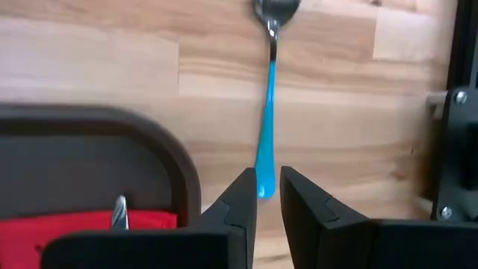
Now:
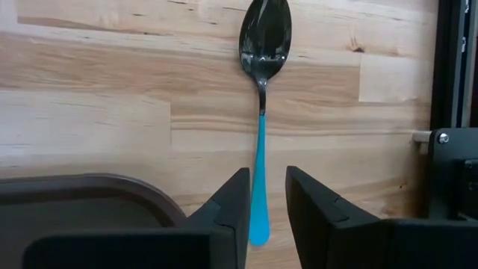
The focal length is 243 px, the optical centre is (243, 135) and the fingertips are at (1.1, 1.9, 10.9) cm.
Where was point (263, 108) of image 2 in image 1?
[274, 57]
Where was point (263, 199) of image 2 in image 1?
[270, 153]
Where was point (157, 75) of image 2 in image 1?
[165, 14]
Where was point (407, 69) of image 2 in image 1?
[425, 26]
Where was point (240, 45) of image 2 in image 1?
out of view
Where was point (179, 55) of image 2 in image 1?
out of view
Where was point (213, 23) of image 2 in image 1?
out of view
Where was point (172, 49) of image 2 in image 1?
out of view
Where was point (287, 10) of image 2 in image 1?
out of view
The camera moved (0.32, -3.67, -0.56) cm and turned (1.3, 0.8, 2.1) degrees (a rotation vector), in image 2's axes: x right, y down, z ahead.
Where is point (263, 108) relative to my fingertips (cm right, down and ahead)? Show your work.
In image 1: (274, 57)
Lens distortion: small
With the camera's turn undone = (274, 57) rotated by (-1.3, -0.8, -2.1) degrees = (268, 62)
Shift in y = 62 - 108 = -46 px
Pixels from centre = 62 - 135 = -73 px
Depth = (focal length * move down - pixels from centre * move ahead) / shift = (243 * (-3.67) - (-73) * (-0.56)) / (-46) = (-891.81 - 40.88) / (-46) = -932.69 / (-46) = 20.3 cm
Right of the camera = (x - centre x) * depth / focal length = (263 - 243) * 20.3 / 243 = 1.7 cm
Down from the camera = (y - centre y) * depth / focal length = (108 - 135) * 20.3 / 243 = -2.3 cm
From the fingertips = (right, down, depth) - fingertips = (1.7, -2.3, 20.3) - (1.1, 1.9, 10.9) = (0.6, -4.2, 9.4) cm
Between the fingers? no
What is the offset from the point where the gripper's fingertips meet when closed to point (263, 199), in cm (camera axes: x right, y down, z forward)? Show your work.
In image 1: (270, 153)
Lens distortion: small
With the camera's turn undone = (270, 153) rotated by (-1.3, -0.8, -2.1) degrees = (267, 158)
Shift in y = 158 - 199 = -41 px
Pixels from centre = 158 - 135 = 23 px
Depth = (focal length * move down - pixels from centre * move ahead) / shift = (243 * (-3.67) - 23 * (-0.56)) / (-41) = (-891.81 - (-12.88)) / (-41) = -878.93 / (-41) = 21.4 cm
Right of the camera = (x - centre x) * depth / focal length = (263 - 243) * 21.4 / 243 = 1.8 cm
Down from the camera = (y - centre y) * depth / focal length = (199 - 135) * 21.4 / 243 = 5.6 cm
From the fingertips = (right, down, depth) - fingertips = (1.8, 5.6, 21.4) - (1.1, 1.9, 10.9) = (0.7, 3.7, 10.5) cm
Between the fingers? no
